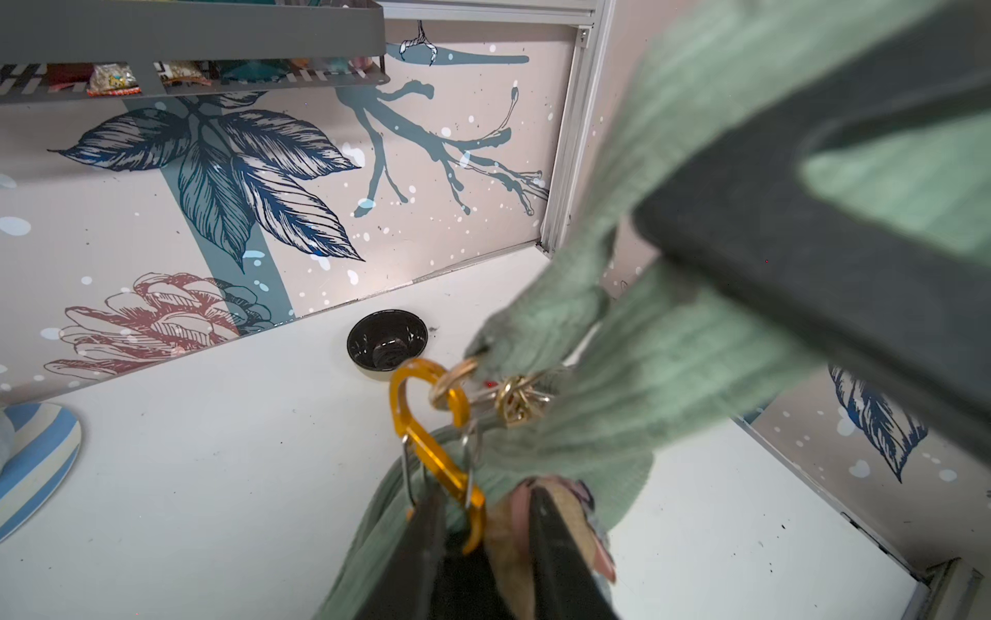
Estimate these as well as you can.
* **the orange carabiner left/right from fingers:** left 1 centimetre
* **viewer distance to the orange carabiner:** 9 centimetres
